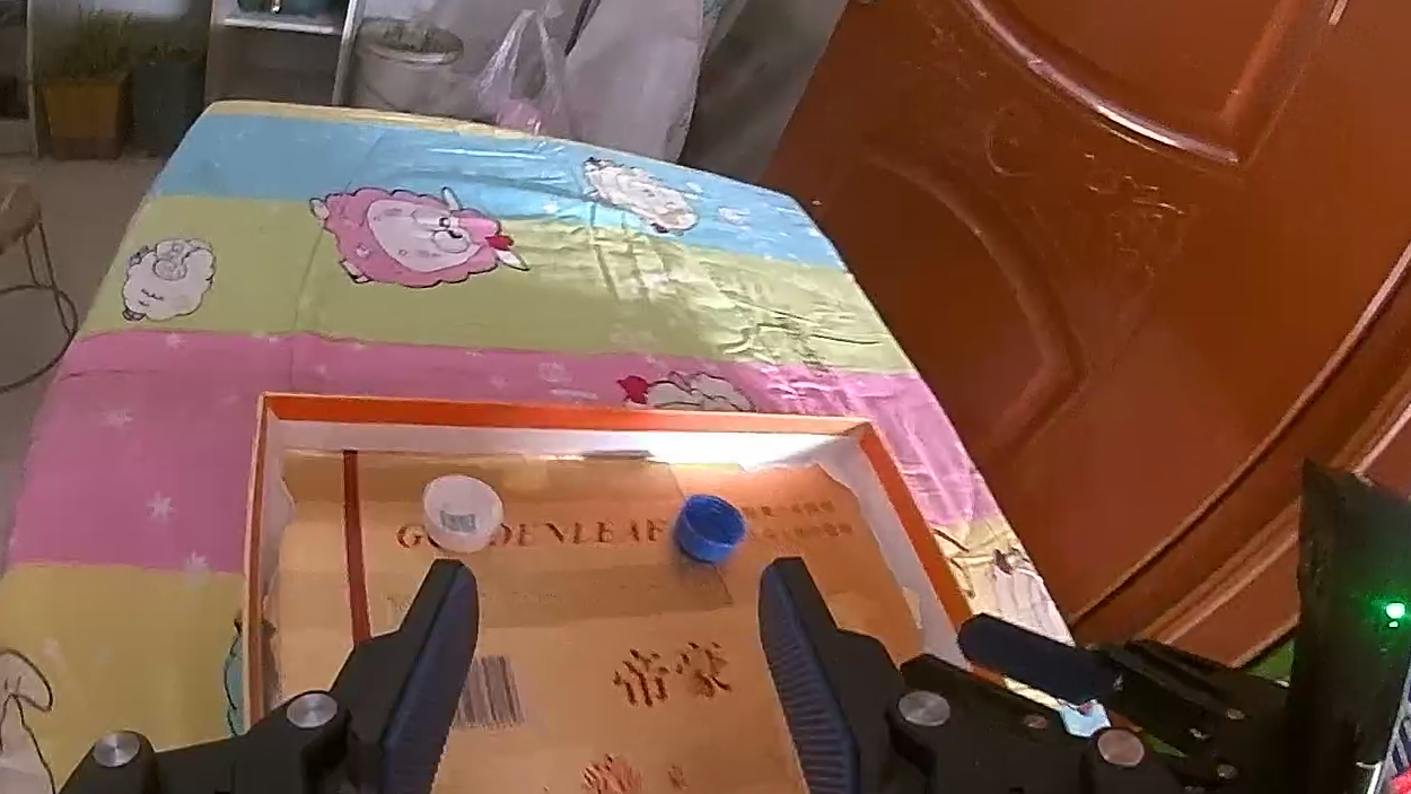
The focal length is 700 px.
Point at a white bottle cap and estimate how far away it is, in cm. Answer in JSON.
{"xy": [463, 511], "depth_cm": 26.0}
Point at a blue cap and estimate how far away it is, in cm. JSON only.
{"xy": [708, 525], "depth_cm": 29.4}
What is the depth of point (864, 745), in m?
0.07
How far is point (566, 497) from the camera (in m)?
0.30
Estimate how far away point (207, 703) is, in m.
0.18
